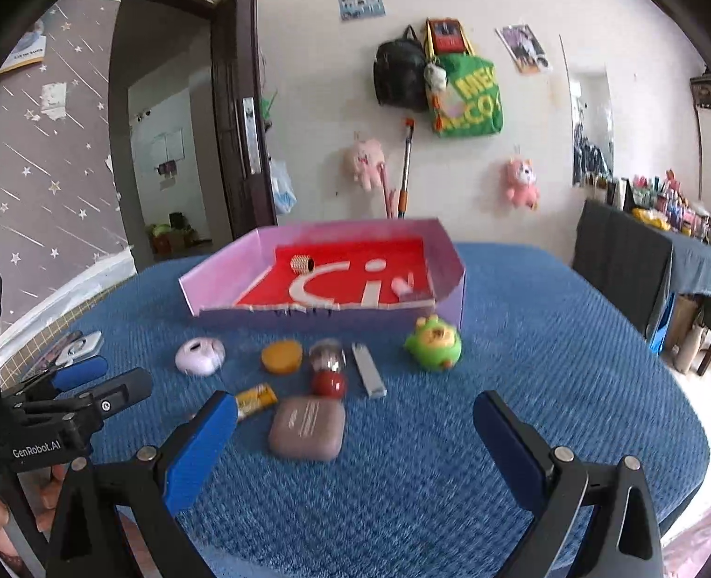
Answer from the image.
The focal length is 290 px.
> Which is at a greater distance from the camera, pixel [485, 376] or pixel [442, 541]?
pixel [485, 376]
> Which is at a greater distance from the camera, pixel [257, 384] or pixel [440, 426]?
pixel [257, 384]
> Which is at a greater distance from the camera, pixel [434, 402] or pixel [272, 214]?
pixel [272, 214]
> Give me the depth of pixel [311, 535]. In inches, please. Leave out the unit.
4.4
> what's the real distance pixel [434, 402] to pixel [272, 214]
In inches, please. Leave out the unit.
29.9
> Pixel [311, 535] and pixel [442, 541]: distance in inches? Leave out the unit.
2.8
